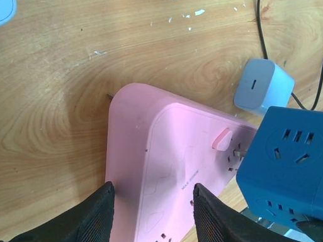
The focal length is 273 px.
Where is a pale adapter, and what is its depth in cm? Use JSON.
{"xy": [263, 86], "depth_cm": 21.5}
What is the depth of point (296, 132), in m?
0.157
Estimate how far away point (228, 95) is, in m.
0.229
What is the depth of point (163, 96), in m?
0.127
